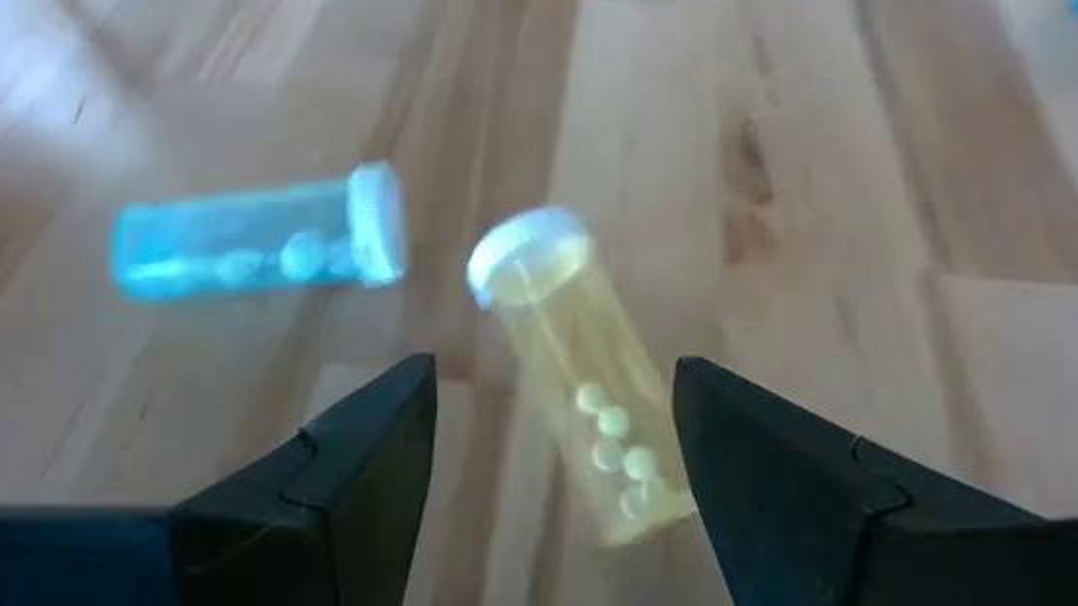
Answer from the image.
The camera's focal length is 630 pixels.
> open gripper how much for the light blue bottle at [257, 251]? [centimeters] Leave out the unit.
2.4
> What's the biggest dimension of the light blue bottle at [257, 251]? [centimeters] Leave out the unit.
6.7
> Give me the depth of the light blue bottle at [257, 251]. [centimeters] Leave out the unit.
14.7
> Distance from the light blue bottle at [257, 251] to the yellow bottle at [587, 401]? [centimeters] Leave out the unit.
8.3
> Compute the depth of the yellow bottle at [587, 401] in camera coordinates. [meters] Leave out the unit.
0.132
